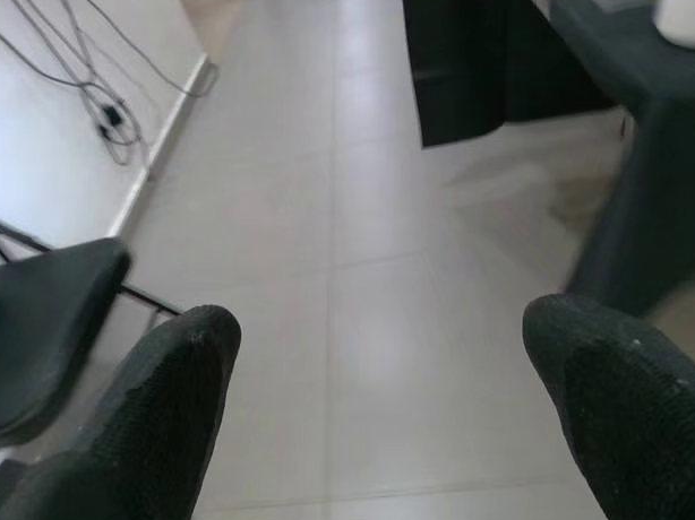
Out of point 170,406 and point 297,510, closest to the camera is point 170,406.
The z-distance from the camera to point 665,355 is 2.7 inches.
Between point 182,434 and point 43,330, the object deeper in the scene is point 43,330.
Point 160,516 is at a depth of 2.6 inches.
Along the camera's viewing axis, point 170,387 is 2.8 inches out.
